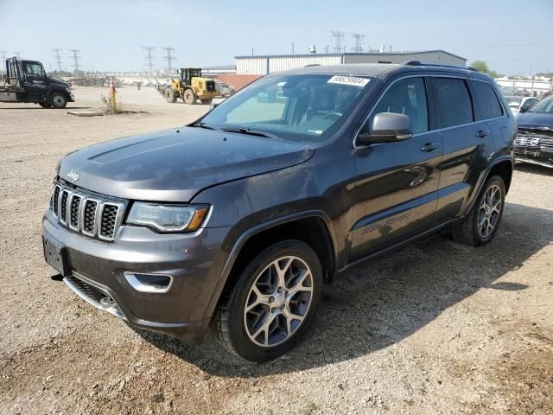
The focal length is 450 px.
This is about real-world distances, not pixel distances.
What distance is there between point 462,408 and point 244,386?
4.13ft

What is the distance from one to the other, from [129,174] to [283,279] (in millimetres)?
1143

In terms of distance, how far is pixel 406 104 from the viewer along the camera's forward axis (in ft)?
12.2

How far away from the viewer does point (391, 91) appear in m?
3.53

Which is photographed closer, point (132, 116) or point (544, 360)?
point (544, 360)

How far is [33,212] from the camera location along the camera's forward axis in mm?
5730

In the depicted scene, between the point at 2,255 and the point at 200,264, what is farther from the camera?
the point at 2,255

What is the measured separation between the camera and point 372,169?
3.22 m

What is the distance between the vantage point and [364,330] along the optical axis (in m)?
3.30

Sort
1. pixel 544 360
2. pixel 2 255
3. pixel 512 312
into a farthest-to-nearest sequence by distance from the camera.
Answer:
pixel 2 255 → pixel 512 312 → pixel 544 360

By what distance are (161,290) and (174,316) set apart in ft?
0.59

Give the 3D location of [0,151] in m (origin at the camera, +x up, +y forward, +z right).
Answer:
(1.27, 10.15, -6.30)

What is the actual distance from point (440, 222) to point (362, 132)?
5.09 ft

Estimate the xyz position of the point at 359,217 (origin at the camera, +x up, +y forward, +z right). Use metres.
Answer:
(-0.07, 3.20, 0.60)

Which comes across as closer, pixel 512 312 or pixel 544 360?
pixel 544 360

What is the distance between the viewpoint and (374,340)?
3.18 meters

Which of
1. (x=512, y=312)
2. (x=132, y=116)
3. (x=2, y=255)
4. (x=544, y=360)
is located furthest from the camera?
(x=132, y=116)

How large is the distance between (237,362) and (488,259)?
309 cm

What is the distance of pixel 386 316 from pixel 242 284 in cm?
148

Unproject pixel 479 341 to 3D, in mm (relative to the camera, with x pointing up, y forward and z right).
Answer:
(-956, 3188, 1451)

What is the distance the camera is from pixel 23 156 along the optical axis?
959 cm

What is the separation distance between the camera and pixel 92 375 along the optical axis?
274 cm

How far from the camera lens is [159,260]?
2.32 m
